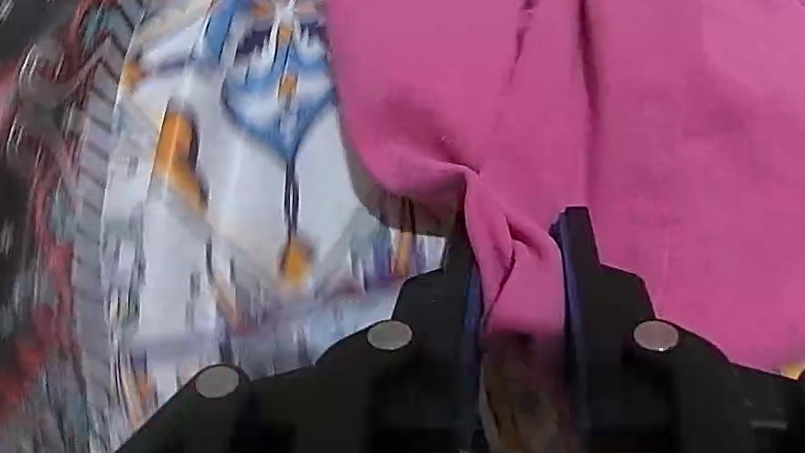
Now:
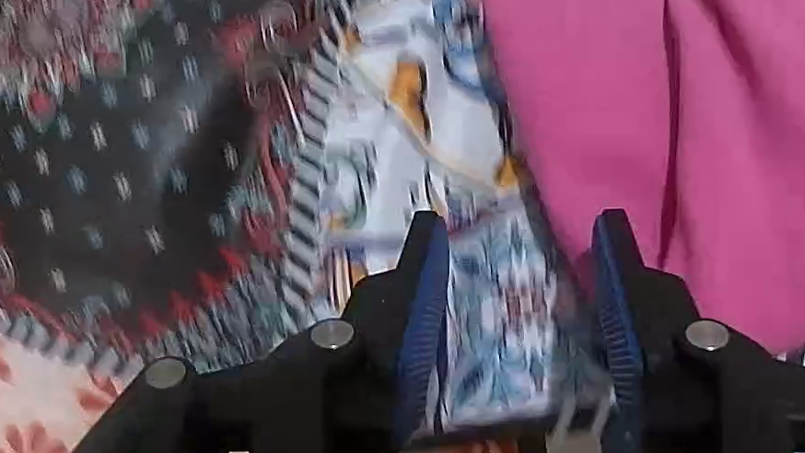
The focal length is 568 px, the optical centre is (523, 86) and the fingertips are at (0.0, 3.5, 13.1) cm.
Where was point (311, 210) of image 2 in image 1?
[97, 296]
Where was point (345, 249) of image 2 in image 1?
[129, 355]
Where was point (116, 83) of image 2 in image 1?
out of view
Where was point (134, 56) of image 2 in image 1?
out of view
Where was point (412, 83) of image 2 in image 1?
[179, 139]
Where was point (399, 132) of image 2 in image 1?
[166, 207]
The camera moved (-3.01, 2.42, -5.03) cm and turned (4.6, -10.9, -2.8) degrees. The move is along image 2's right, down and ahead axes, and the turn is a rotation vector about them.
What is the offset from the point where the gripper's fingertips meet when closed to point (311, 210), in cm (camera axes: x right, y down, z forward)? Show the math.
Same point in image 1: (97, 296)
Lens distortion: too large to triangulate
Estimated depth: about 19.9 cm
Right of the camera: about -8.0 cm
Down from the camera: about 4.6 cm
Offset = (right, down, depth) - fingertips = (-8.0, 4.6, 19.9) - (0.0, 3.5, 13.1) = (-8.0, 1.1, 6.8) cm
Would closing now pinch that exact spot? no
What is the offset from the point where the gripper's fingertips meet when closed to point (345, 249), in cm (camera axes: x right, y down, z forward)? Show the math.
Same point in image 1: (129, 355)
Lens distortion: too large to triangulate
Estimated depth: about 17.9 cm
Right of the camera: about -6.0 cm
Down from the camera: about 5.5 cm
Offset = (right, down, depth) - fingertips = (-6.0, 5.5, 17.9) - (0.0, 3.5, 13.1) = (-6.0, 2.0, 4.8) cm
Would closing now pinch that exact spot? no
